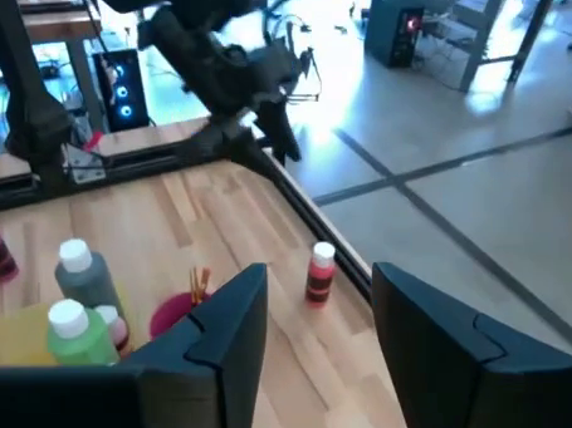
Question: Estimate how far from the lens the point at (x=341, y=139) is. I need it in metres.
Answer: 2.55

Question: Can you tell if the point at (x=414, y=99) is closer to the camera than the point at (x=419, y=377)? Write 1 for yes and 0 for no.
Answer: 0

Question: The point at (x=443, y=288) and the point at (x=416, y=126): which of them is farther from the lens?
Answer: point at (x=416, y=126)

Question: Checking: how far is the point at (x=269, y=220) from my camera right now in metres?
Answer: 0.70

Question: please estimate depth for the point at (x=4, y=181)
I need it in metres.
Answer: 0.71

